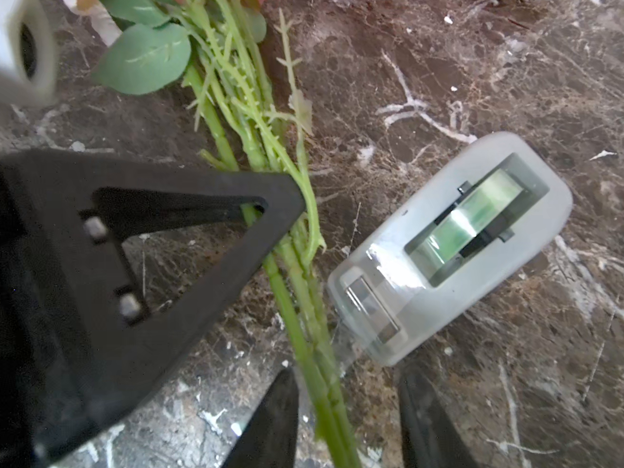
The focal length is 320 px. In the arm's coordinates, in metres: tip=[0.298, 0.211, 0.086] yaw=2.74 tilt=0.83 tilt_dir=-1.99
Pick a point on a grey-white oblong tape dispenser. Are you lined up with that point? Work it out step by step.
Grey-white oblong tape dispenser: pixel (492, 207)
Spot straight below the gripper: (346, 362)
Gap right in the image ≈ 0.057 m
Gap up in the image ≈ 0.057 m
Image right, in the arm's axes = (cos(yaw), sin(yaw)) = (cos(2.74), sin(2.74)) = (-0.920, 0.391)
Image up, in the arm's axes = (-sin(yaw), cos(yaw)) = (-0.391, -0.920)
Move = gap right × image right + gap up × image up = 0.057 × (-0.920, 0.391) + 0.057 × (-0.391, -0.920) = (-0.075, -0.030) m
Goal = tip + move = (0.298, 0.211) + (-0.075, -0.030) = (0.223, 0.181) m
Distance to move = √((-0.075)² + (-0.030)²) = 0.081 m
Lined up (within 0.02 m)? 0.081 ≥ 0.02, so no
